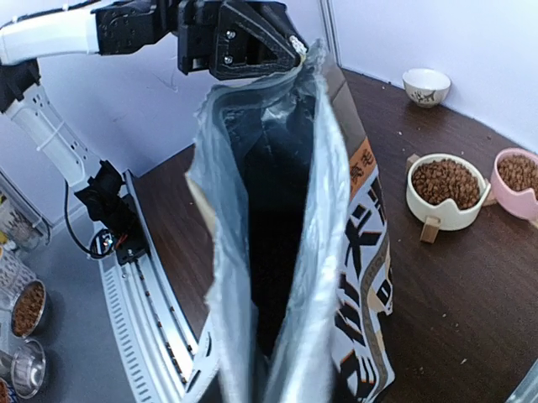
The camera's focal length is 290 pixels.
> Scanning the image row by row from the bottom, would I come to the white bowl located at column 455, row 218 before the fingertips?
No
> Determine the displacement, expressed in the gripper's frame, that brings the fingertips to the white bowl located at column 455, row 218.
24.7 cm to the right; 7.2 cm down; 23.7 cm forward
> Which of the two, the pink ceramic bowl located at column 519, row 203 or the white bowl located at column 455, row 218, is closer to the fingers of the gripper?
Nearer: the white bowl
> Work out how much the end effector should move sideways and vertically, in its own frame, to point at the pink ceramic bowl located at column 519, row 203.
36.7 cm to the right; 4.5 cm down
